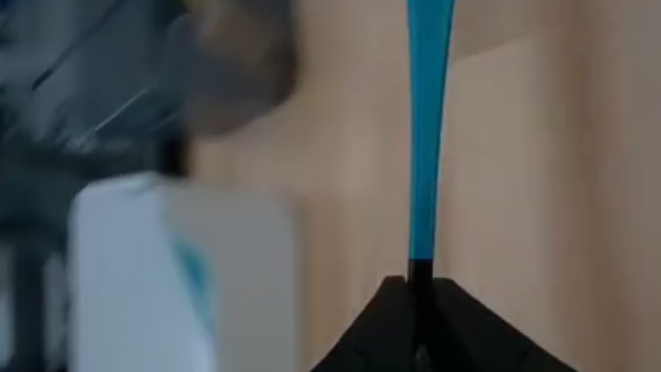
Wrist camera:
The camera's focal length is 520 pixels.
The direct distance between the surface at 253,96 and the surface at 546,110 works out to 17.3 centimeters.
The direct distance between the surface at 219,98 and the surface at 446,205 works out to 15.8 centimeters.
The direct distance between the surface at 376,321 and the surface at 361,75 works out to 19.7 centimeters.
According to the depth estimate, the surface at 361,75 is 26.2 centimeters from the camera.
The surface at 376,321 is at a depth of 8.1 centimeters.
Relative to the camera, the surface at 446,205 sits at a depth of 21.5 centimeters.
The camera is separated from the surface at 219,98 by 30.9 centimeters.
